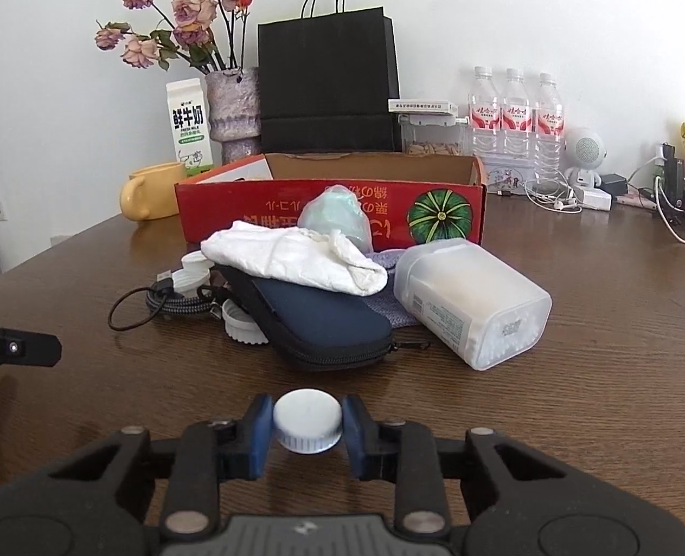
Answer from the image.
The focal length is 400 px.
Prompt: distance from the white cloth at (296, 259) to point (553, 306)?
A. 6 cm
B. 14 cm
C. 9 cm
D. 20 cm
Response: D

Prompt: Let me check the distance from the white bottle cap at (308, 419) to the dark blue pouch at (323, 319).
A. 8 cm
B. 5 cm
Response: A

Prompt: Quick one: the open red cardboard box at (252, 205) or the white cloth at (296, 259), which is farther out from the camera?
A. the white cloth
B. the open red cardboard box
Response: B

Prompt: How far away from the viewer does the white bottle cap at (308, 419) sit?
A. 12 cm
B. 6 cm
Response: A

